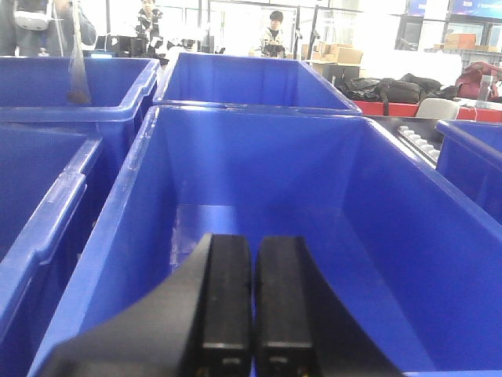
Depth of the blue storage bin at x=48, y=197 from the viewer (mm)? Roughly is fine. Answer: Estimated at 338 mm.
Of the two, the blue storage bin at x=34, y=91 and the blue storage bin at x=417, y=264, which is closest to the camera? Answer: Should be the blue storage bin at x=417, y=264.
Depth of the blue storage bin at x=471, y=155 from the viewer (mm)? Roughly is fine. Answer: 567 mm or so.
